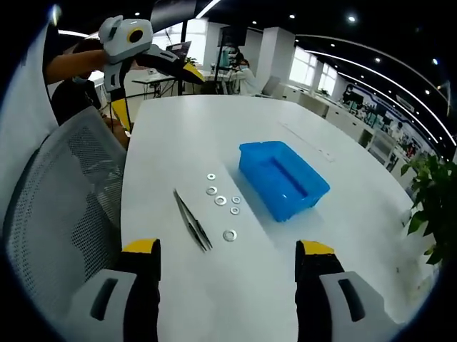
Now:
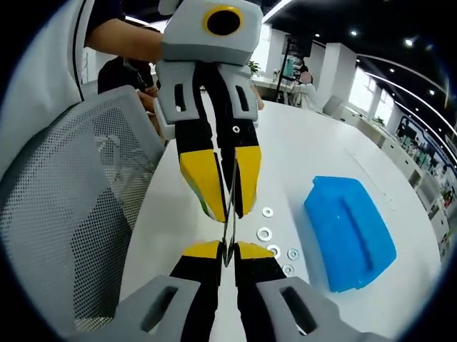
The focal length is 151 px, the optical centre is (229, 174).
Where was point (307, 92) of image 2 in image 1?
[245, 77]
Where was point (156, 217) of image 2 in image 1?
[134, 199]
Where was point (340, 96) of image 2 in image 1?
[280, 76]
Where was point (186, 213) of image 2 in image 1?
[154, 190]
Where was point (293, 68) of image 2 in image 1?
[228, 58]
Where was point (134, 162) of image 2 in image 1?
[106, 170]
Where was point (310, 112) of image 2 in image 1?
[245, 96]
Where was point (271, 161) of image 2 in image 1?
[209, 143]
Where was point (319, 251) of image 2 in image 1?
[258, 195]
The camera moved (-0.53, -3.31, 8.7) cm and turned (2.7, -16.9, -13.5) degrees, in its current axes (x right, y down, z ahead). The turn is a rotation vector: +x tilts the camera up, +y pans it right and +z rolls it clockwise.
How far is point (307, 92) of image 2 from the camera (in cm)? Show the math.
Match in image 1: (245, 77)
Lens distortion: too large to triangulate
Depth ≈ 173.2 cm
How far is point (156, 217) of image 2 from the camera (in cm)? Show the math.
Match in image 1: (134, 199)
Lens distortion: too large to triangulate
Depth ≈ 17.6 cm
